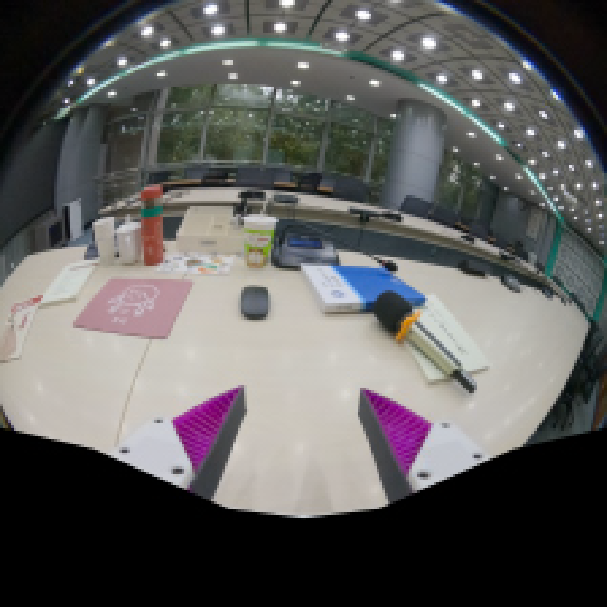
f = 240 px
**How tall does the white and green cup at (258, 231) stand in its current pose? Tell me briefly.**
Its top is 5 inches up.

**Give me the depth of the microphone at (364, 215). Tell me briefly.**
69 inches from the camera.

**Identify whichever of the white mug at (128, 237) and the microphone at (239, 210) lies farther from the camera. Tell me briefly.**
The microphone is farther.

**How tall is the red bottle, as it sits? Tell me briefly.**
Its top is 8 inches up.

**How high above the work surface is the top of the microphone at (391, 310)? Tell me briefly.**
Its top is 3 inches up.

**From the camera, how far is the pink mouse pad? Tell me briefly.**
Maybe 16 inches.

